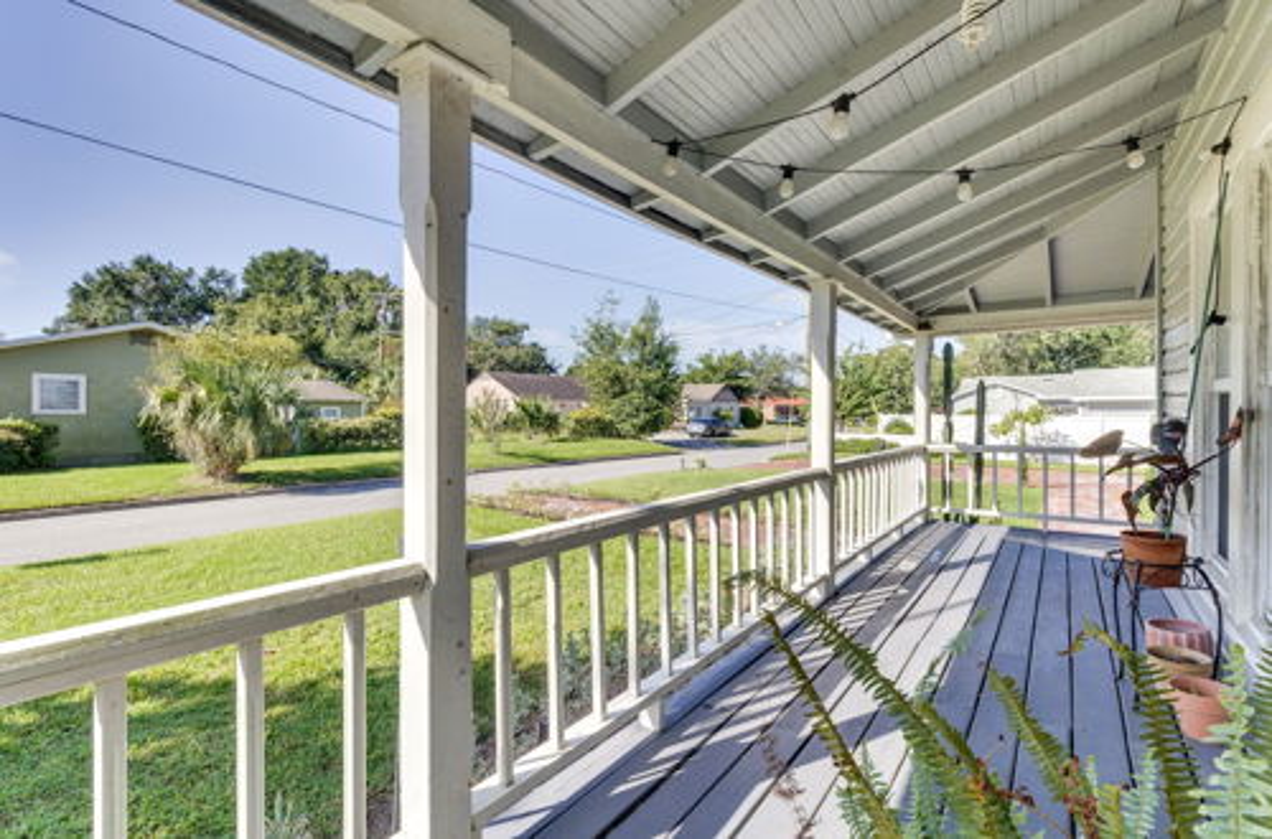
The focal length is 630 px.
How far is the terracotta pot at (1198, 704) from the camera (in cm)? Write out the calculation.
Edges: (1199, 677), (1200, 741)
Real size ≈ 20.1 cm
Apparent size = √((1200 − 1199)² + (741 − 677)²) = 64 px
Depth = focal length × real size ÷ apparent size = 630 × 20.1 ÷ 64 = 197.9 cm
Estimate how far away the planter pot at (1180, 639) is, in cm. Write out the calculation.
Edges: (1144, 630), (1215, 641)
Real size ≈ 25.8 cm
Apparent size = √((1215 − 1144)² + (641 − 630)²) = 72 px
Depth = focal length × real size ÷ apparent size = 630 × 25.8 ÷ 72 = 225.8 cm
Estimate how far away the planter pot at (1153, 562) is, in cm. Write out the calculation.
Edges: (1121, 558), (1187, 558)
Real size ≈ 24.9 cm
Apparent size = 1187 − 1121 = 66 px
Depth = focal length × real size ÷ apparent size = 630 × 24.9 ÷ 66 = 237.7 cm
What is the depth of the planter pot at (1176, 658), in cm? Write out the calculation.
Edges: (1147, 655), (1213, 662)
Real size ≈ 23.1 cm
Apparent size = √((1213 − 1147)² + (662 − 655)²) = 66 px
Depth = focal length × real size ÷ apparent size = 630 × 23.1 ÷ 66 = 220.5 cm
